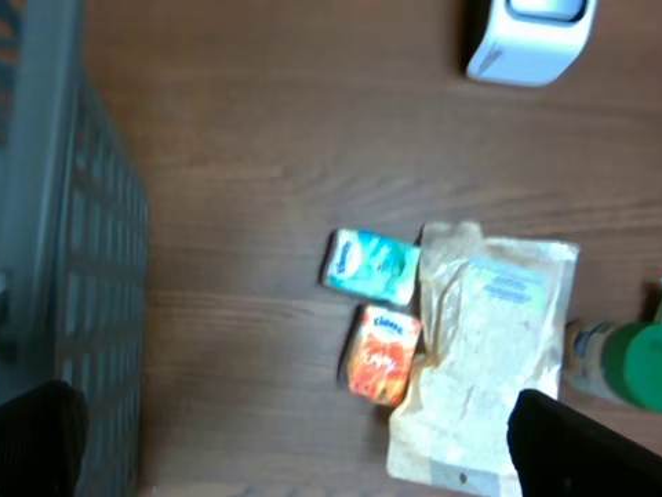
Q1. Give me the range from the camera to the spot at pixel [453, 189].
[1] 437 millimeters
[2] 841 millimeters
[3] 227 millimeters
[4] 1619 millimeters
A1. [1]

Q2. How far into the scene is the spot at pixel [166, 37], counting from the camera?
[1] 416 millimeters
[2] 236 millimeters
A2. [1]

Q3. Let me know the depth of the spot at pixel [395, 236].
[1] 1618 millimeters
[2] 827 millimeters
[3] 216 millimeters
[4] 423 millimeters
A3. [4]

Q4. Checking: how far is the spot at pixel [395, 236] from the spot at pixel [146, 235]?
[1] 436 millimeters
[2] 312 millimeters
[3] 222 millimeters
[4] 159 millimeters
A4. [3]

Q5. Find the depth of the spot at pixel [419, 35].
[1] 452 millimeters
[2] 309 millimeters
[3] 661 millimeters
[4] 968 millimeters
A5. [1]

